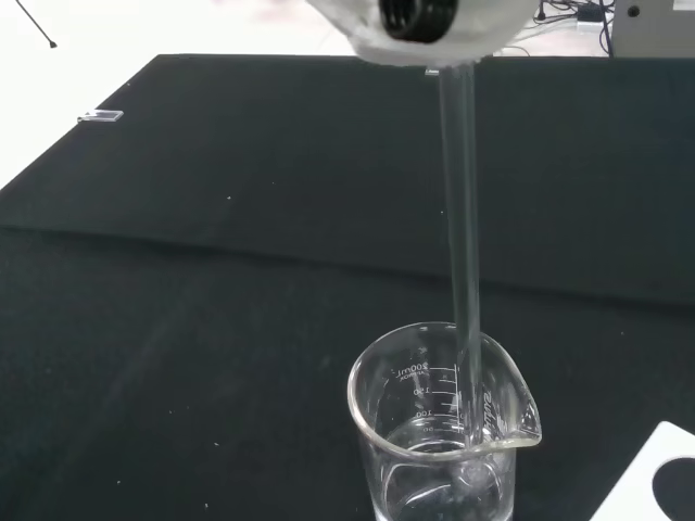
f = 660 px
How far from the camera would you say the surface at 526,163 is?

The z-distance from the camera to the surface at 526,163 is 21.1 inches.

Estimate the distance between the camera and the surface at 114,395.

The surface at 114,395 is at a depth of 15.9 inches.

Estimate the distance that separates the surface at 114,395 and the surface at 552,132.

The actual distance between the surface at 114,395 and the surface at 552,132 is close to 15.8 inches.

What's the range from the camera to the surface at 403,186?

Measured from the camera, the surface at 403,186 is 21.0 inches away.

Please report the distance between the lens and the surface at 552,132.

The camera depth at the surface at 552,132 is 22.3 inches.

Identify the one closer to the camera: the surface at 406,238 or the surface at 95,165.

Comparing how far the surface at 406,238 and the surface at 95,165 are from the camera, the nearer is the surface at 406,238.

